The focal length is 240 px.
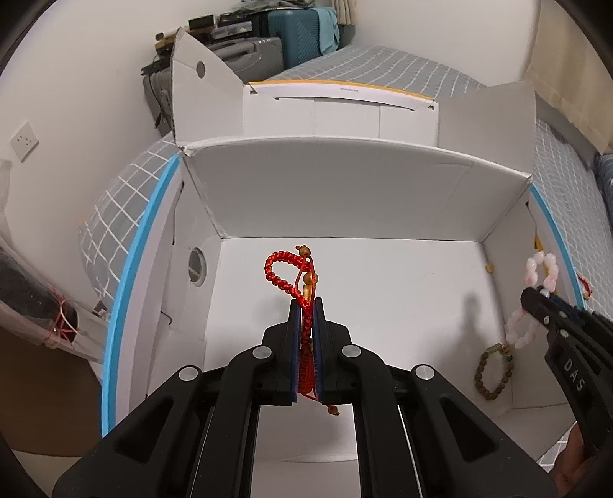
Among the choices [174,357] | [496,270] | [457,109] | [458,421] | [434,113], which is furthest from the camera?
[434,113]

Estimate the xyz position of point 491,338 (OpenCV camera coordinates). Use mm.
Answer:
(205, 96, 185)

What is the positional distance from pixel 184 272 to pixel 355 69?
84.9cm

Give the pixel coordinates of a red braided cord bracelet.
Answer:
(281, 270)

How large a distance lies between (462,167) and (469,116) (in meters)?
0.19

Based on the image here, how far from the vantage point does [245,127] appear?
34.0 centimetres

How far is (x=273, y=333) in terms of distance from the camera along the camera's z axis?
0.09m

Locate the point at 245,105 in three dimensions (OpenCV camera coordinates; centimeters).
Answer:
(-9.9, -24.1, 32.5)

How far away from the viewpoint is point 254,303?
0.21 meters

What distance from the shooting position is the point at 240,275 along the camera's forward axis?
0.747 feet

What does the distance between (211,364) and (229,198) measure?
151 millimetres

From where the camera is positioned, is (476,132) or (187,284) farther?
(476,132)

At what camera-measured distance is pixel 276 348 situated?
0.08 meters

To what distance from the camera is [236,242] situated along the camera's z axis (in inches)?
9.71

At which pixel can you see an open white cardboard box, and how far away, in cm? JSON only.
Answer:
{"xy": [345, 191], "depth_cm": 19.2}

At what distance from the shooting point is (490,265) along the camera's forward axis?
0.23 meters

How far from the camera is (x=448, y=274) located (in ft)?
0.74

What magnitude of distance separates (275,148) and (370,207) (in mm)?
102

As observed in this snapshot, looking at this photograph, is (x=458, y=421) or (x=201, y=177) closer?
(x=458, y=421)
